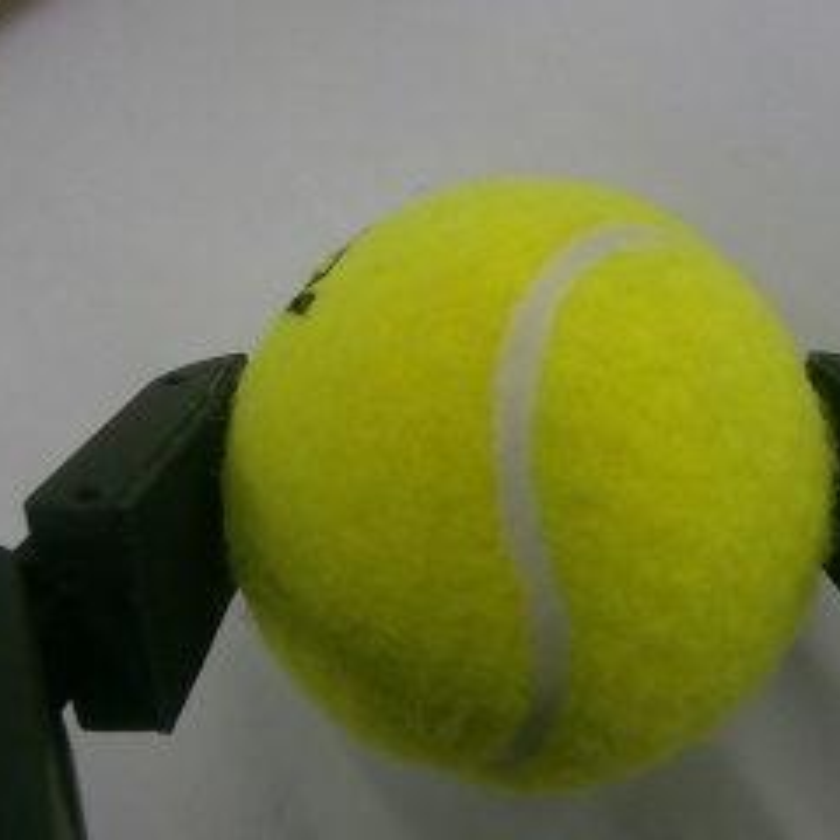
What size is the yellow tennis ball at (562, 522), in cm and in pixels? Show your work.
Real span ≈ 5.9 cm
Edge pixels: (315, 275), (741, 701)
Apparent span = √((741 - 315)² + (701 - 275)²) = 602 px
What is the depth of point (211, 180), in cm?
15.3
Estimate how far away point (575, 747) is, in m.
0.069
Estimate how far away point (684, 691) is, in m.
0.068
